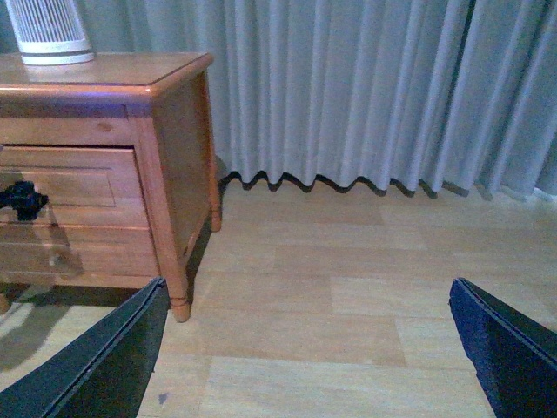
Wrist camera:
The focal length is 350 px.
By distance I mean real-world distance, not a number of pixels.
(1) Distance from pixel x=524, y=321 to pixel x=50, y=246?
Solution: 725 mm
(2) Range to pixel x=201, y=292?
Solution: 848 mm
(3) Could you tell me how far apart pixel x=276, y=207 and pixel x=526, y=70 really are?
Solution: 875 mm
(4) Which has the lower depth value, pixel x=524, y=321 or pixel x=276, y=207?
Solution: Pixel x=524, y=321
(5) At what distance from the camera does pixel x=278, y=392 appear?
Solution: 625 mm
(6) Okay, how far behind pixel x=50, y=246 does pixel x=348, y=259 sit?
Solution: 338 mm
(7) Report the depth value at pixel x=526, y=70.
Solution: 1035 mm
